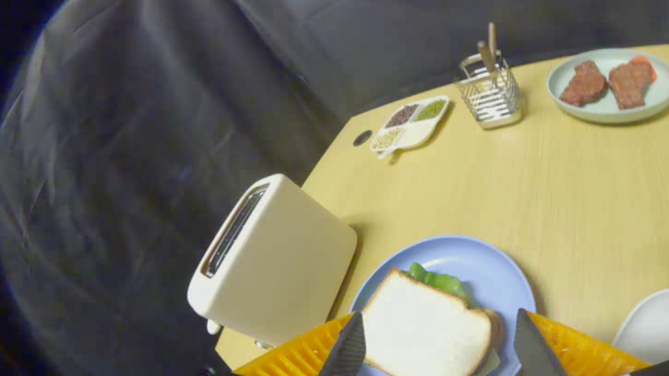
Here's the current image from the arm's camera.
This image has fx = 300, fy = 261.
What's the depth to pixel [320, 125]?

99.7 centimeters

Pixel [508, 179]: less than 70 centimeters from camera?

yes

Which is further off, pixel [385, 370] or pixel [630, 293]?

pixel [385, 370]

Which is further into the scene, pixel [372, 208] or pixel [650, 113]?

pixel [372, 208]

